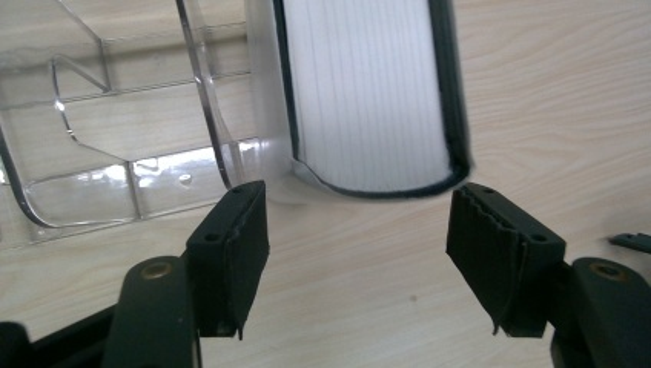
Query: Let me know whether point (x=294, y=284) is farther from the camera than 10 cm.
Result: Yes.
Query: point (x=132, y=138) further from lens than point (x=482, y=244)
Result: Yes.
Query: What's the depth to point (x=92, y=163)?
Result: 24.9 cm.
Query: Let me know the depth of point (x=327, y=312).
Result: 28.2 cm.
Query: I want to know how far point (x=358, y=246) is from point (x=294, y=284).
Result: 6.3 cm.
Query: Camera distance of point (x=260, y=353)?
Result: 27.1 cm.
